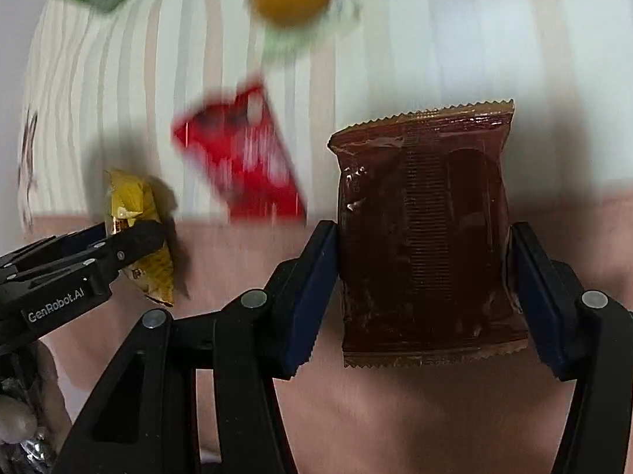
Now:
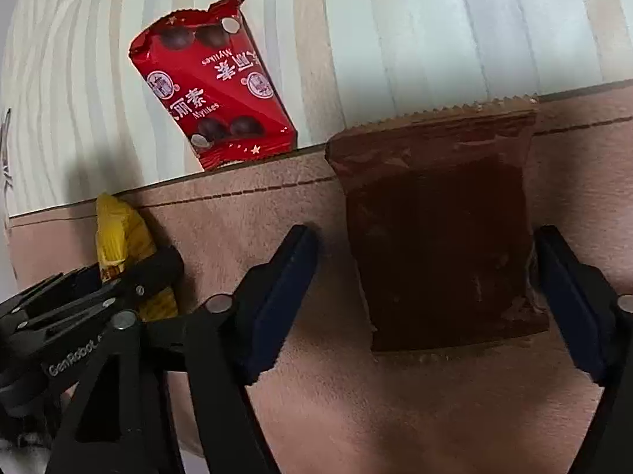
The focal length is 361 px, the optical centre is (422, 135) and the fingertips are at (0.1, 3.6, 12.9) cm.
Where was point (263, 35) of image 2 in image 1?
[283, 112]
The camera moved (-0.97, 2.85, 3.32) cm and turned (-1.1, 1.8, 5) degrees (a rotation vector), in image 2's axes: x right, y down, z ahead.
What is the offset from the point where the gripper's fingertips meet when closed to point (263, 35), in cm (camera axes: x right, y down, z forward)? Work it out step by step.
In image 1: (283, 112)
Lens distortion: too large to triangulate
Estimated depth ~ 11.6 cm
Right of the camera ~ -5.7 cm
Down from the camera ~ -3.6 cm
From the fingertips = (right, down, depth) - fingertips = (-5.7, -3.6, 11.6) - (0.1, 3.6, 12.9) = (-5.8, -7.2, -1.3) cm
If I closed now, would that point be between the fingertips? no
